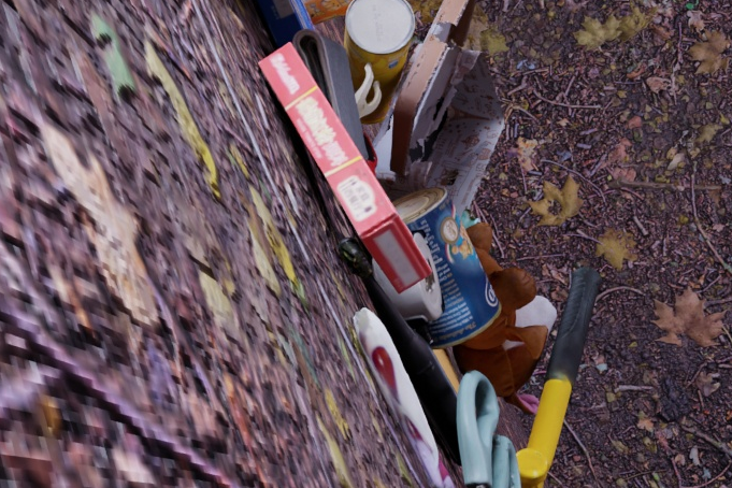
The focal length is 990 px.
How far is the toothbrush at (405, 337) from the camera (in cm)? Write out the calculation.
Opposite edges: (343, 240), (458, 460)
Real size across the line of sight ≈ 15.3 cm
Size in pixels = sqrt((458 - 343)^2 + (460 - 240)^2) = 248 px
Distance from the camera = focal length * real size / size in pixels = 990 * 15.3 / 248 = 61.1 cm
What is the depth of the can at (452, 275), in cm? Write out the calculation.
Opposite edges: (429, 187), (466, 341)
Real size across the line of sight ≈ 12.6 cm
Size in pixels = sqrt((466 - 429)^2 + (341 - 187)^2) = 158 px
Distance from the camera = focal length * real size / size in pixels = 990 * 12.6 / 158 = 78.9 cm
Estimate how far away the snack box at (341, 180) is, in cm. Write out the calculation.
Opposite edges: (272, 52), (416, 285)
Real size across the line of sight ≈ 16.4 cm
Size in pixels = sqrt((416 - 272)^2 + (285 - 52)^2) = 274 px
Distance from the camera = focal length * real size / size in pixels = 990 * 16.4 / 274 = 59.3 cm
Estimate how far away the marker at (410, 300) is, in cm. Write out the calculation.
Opposite edges: (372, 260), (430, 337)
Real size across the line of sight ≈ 7.1 cm
Size in pixels = sqrt((430 - 372)^2 + (337 - 260)^2) = 96 px
Distance from the camera = focal length * real size / size in pixels = 990 * 7.1 / 96 = 73.2 cm
